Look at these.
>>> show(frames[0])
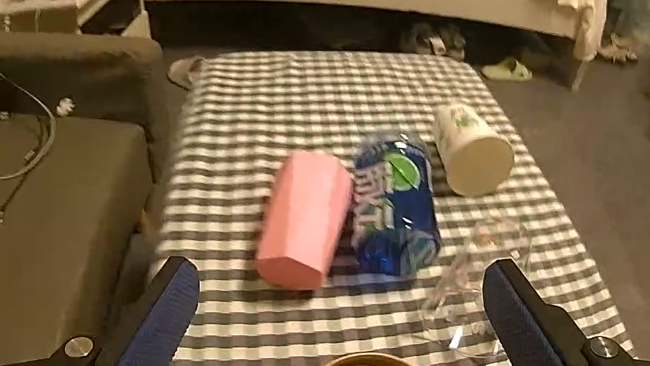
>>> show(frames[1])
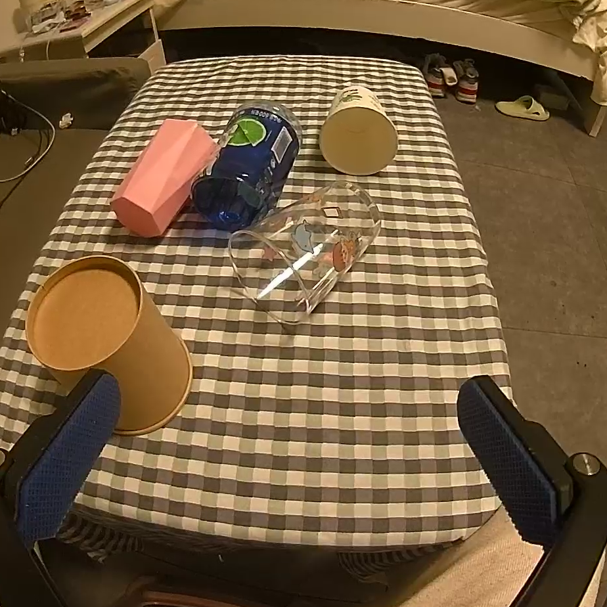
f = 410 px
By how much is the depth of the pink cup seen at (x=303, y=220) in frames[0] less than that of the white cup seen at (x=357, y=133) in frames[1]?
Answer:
5.7 cm
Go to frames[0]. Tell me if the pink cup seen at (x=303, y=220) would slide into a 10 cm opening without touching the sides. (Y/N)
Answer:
Y
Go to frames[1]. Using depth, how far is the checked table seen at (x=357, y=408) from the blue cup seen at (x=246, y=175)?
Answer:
~18.2 cm
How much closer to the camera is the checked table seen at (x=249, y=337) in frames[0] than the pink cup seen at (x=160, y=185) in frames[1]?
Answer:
4.3 cm
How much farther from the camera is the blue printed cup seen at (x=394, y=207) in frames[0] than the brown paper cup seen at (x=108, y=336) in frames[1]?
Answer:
9.8 cm
